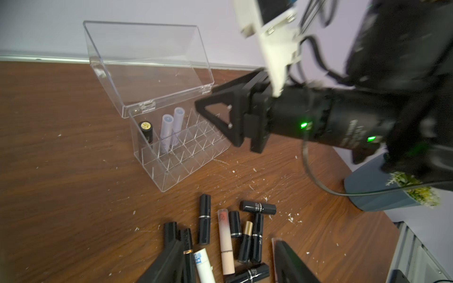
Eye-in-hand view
### Report fingertip-to-white tube near (202, 260) range.
16.9cm

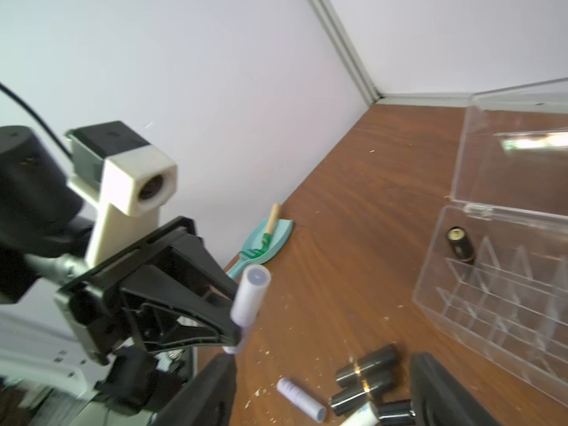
### Report fingertip-to-organizer near (558, 303) range.
27.5cm

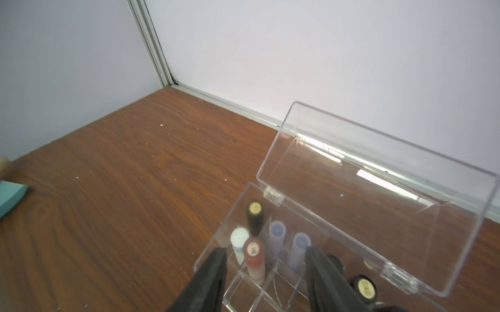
### Report fingertip-to-organizer near (389, 204) range.
30.0cm

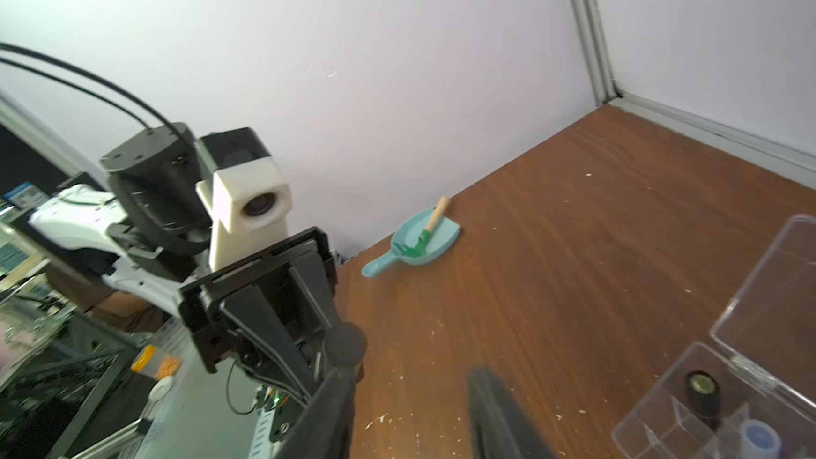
### Report fingertip-to-organizer near (761, 368) range.
37.2cm

